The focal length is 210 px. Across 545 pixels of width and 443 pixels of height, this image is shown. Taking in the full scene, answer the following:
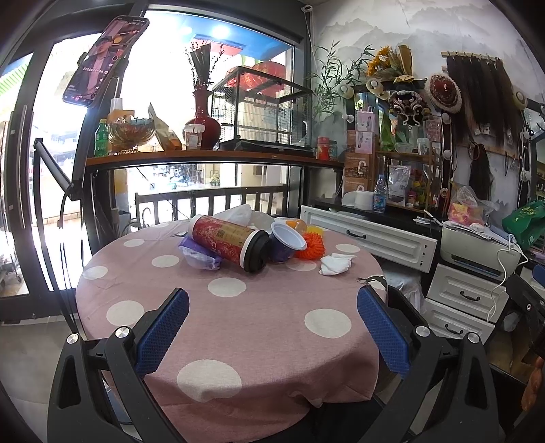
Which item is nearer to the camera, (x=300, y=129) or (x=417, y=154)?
(x=417, y=154)

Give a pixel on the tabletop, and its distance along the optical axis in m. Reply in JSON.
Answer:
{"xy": [238, 323], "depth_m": 0.274}

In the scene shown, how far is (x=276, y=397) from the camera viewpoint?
0.181 metres

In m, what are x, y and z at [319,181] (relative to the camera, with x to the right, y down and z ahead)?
(0.393, -0.398, 1.724)

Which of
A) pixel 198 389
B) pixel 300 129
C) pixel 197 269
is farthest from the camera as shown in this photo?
pixel 300 129

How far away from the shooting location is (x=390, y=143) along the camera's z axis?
0.965 m

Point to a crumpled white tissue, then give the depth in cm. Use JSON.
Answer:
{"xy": [336, 264], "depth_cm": 42.8}

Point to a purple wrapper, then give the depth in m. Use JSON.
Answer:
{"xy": [199, 254], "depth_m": 0.391}

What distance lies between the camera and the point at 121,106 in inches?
29.04

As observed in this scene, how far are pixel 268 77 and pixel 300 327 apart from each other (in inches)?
51.43

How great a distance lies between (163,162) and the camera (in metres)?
0.753

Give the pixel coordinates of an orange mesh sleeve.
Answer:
[311,245]

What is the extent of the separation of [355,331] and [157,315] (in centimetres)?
26.9

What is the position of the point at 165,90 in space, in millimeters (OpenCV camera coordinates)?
(-714, -909, 1019)

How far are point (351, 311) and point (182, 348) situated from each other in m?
0.257

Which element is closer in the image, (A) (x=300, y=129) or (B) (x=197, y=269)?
(B) (x=197, y=269)

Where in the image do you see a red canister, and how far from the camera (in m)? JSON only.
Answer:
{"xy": [228, 240], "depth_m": 0.402}

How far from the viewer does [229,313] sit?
295 millimetres

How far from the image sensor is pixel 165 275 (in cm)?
38.4

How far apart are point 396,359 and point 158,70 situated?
1.654 m

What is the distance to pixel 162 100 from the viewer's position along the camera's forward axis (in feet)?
3.376

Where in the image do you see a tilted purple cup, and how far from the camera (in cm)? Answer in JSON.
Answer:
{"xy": [284, 244], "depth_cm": 42.8}

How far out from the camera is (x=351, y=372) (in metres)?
0.229
